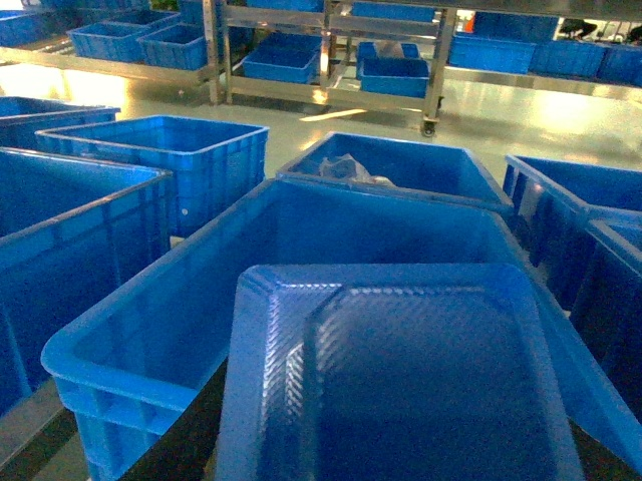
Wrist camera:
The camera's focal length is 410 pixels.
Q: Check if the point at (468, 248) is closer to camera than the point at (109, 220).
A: No
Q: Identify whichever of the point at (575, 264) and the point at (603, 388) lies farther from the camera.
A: point at (575, 264)
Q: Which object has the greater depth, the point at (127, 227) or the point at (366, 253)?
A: point at (366, 253)
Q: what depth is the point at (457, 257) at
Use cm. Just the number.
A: 56.9
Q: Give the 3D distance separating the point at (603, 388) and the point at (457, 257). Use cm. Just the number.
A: 33.9
